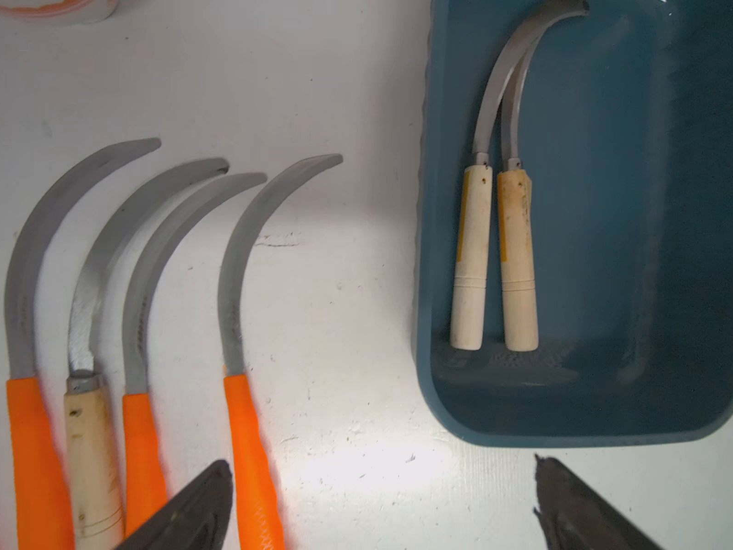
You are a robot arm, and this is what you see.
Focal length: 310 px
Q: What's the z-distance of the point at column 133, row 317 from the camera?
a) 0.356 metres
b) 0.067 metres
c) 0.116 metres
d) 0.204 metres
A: d)
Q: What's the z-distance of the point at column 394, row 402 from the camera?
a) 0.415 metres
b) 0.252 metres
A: b)
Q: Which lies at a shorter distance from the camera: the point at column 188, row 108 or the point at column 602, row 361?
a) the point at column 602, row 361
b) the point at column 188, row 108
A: b)
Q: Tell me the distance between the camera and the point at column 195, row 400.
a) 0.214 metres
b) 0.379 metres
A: a)
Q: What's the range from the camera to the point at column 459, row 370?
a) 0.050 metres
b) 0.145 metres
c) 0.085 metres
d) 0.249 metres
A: d)
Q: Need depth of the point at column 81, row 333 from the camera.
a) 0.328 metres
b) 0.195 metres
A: b)
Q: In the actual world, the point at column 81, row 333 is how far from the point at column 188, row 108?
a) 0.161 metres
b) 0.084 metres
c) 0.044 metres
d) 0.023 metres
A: a)
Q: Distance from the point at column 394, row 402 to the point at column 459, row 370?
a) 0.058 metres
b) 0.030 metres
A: a)
